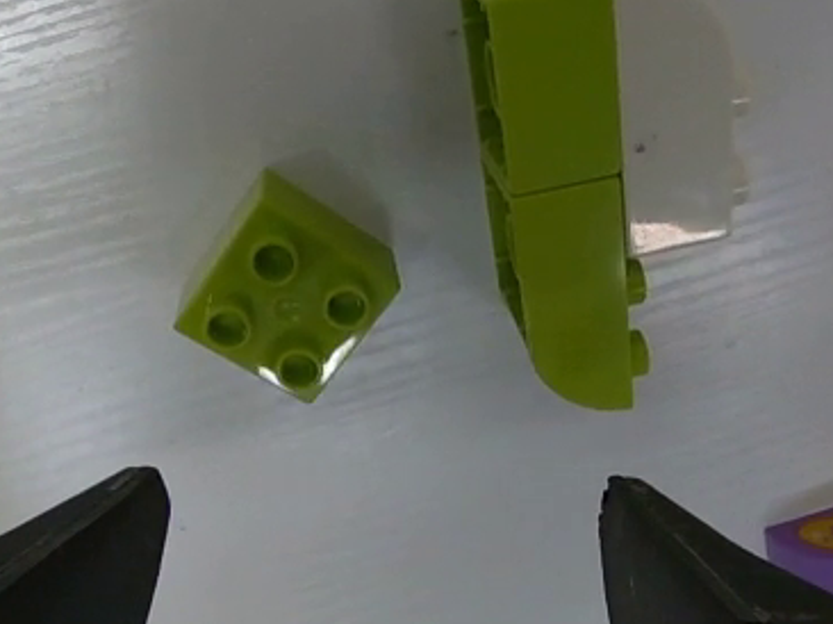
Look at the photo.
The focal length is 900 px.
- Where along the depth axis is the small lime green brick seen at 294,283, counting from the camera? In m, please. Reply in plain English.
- The estimated depth of the small lime green brick seen at 294,283 from the camera is 0.167 m.
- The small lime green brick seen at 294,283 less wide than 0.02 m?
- no
